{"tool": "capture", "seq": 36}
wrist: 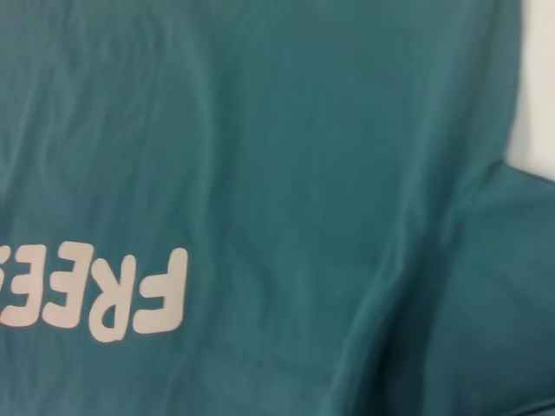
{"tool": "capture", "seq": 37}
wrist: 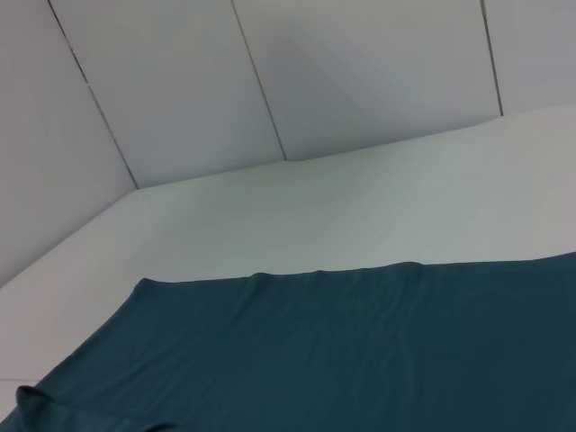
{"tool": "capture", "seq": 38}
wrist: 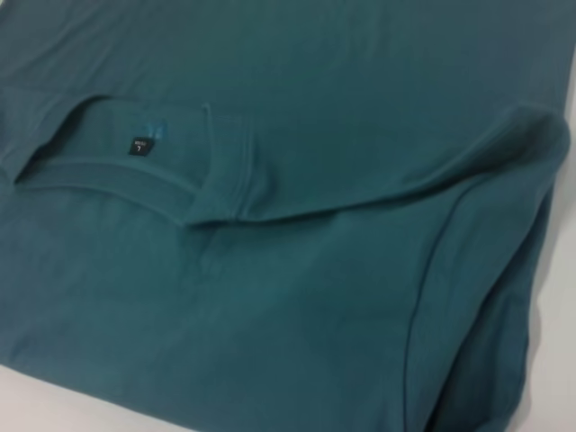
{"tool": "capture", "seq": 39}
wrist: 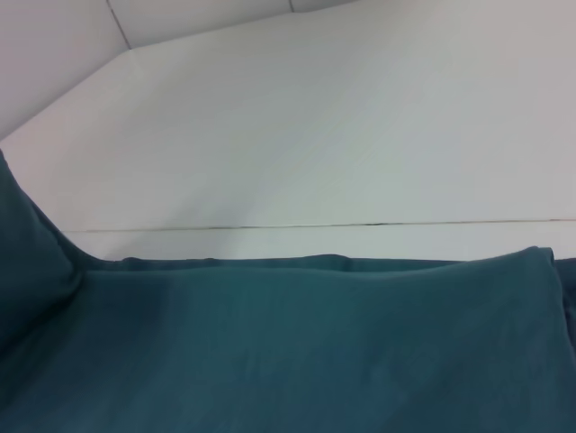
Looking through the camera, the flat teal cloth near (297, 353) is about 12.6 inches away.
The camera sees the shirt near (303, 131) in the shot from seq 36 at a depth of 11.4 inches.
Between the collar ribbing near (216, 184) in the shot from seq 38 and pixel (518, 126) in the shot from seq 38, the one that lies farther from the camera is the collar ribbing near (216, 184) in the shot from seq 38.
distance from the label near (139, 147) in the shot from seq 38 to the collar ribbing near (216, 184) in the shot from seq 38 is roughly 3.1 inches
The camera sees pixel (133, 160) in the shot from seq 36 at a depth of 13.6 inches.
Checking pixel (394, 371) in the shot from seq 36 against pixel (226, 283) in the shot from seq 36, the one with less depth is pixel (394, 371) in the shot from seq 36.
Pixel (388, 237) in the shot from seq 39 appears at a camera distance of 15.0 inches.
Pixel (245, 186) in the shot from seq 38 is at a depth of 13.0 inches.
